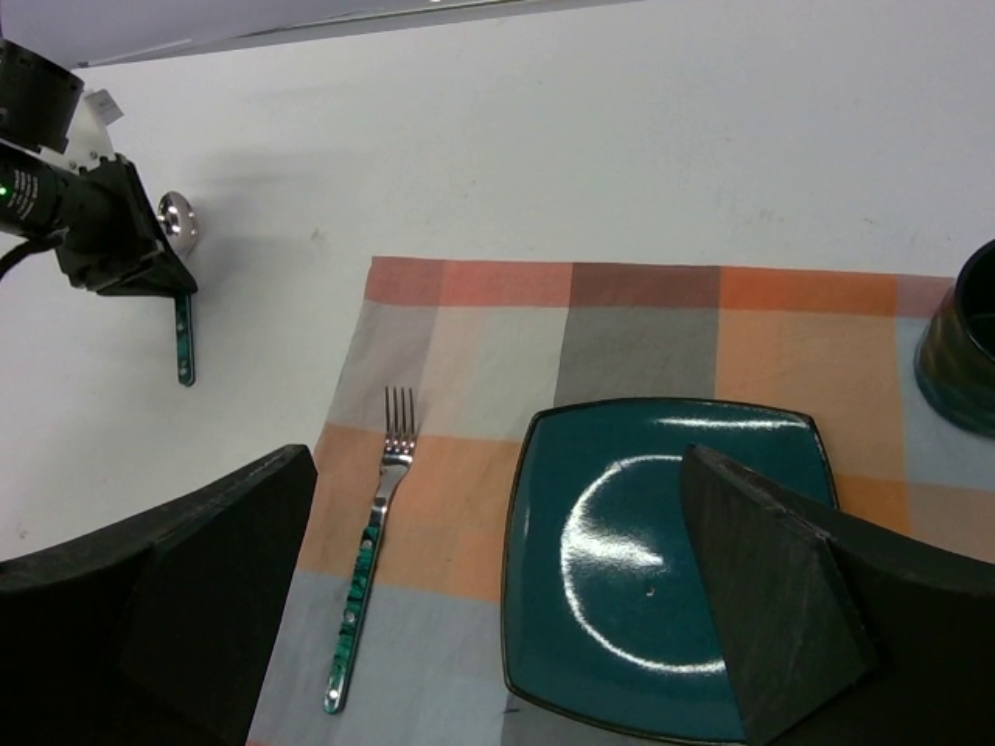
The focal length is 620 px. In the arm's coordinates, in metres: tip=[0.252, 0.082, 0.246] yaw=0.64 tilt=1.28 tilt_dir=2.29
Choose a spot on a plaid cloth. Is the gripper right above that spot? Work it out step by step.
Plaid cloth: pixel (499, 342)
Going straight down, the gripper lands at: (610, 563)
Gap right in the picture ≈ -0.069 m
Gap up in the picture ≈ 0.160 m
Picture right, in the arm's axes = (cos(yaw), sin(yaw)) = (cos(0.64), sin(0.64)) = (0.802, 0.597)
Picture up, in the arm's axes = (-sin(yaw), cos(yaw)) = (-0.597, 0.802)
Move = gap right * picture right + gap up * picture up = -0.069 * (0.802, 0.597) + 0.160 * (-0.597, 0.802) = (-0.151, 0.087) m
Target = tip + move = (0.252, 0.082) + (-0.151, 0.087) = (0.101, 0.169) m
Distance to move = sqrt((-0.151)^2 + 0.087^2) = 0.174 m
Lined up (within 0.02 m)? 0.174 >= 0.02, so no
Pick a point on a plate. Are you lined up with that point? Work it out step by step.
Plate: pixel (610, 644)
Going straight down, the gripper lands at: (610, 563)
Gap right in the picture ≈ -0.003 m
Gap up in the picture ≈ -0.043 m
Picture right, in the arm's axes = (cos(yaw), sin(yaw)) = (cos(0.64), sin(0.64)) = (0.802, 0.597)
Picture up, in the arm's axes = (-sin(yaw), cos(yaw)) = (-0.597, 0.802)
Move = gap right * picture right + gap up * picture up = -0.003 * (0.802, 0.597) + (-0.043) * (-0.597, 0.802) = (0.023, -0.036) m
Target = tip + move = (0.252, 0.082) + (0.023, -0.036) = (0.275, 0.046) m
Distance to move = sqrt(0.023^2 + (-0.036)^2) = 0.043 m
Lined up (within 0.02 m)? 0.043 >= 0.02, so no
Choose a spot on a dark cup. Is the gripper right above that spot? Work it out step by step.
Dark cup: pixel (955, 356)
Going straight down, the gripper lands at: (610, 563)
Gap right in the picture ≈ 0.184 m
Gap up in the picture ≈ 0.088 m
Picture right, in the arm's axes = (cos(yaw), sin(yaw)) = (cos(0.64), sin(0.64)) = (0.802, 0.597)
Picture up, in the arm's axes = (-sin(yaw), cos(yaw)) = (-0.597, 0.802)
Move = gap right * picture right + gap up * picture up = 0.184 * (0.802, 0.597) + 0.088 * (-0.597, 0.802) = (0.095, 0.180) m
Target = tip + move = (0.252, 0.082) + (0.095, 0.180) = (0.347, 0.262) m
Distance to move = sqrt(0.095^2 + 0.180^2) = 0.204 m
Lined up (within 0.02 m)? 0.204 >= 0.02, so no
